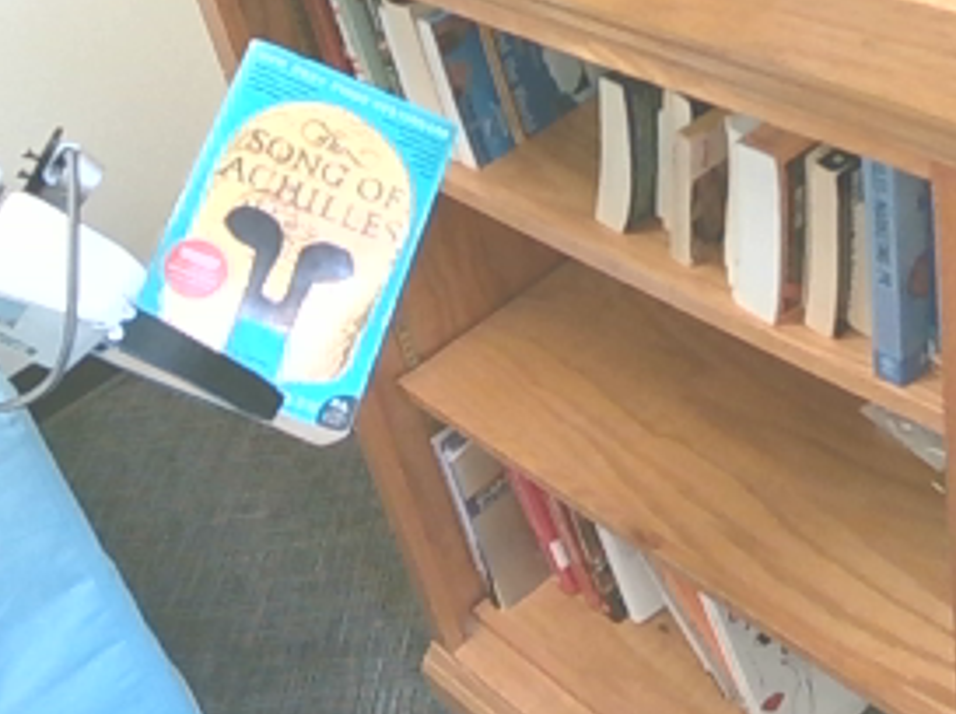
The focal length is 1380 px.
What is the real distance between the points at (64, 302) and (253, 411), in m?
0.142
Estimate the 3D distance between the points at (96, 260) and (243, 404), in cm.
13.5
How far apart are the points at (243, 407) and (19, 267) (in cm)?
15.6
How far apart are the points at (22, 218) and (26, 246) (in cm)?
1.4
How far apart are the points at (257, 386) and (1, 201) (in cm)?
17.2
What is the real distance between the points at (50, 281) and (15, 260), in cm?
1.8
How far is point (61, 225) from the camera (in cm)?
64.9
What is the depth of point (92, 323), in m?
0.652
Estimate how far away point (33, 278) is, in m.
0.637
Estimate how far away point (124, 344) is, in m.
0.712
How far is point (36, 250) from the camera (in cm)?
64.1
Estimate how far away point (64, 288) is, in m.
0.641
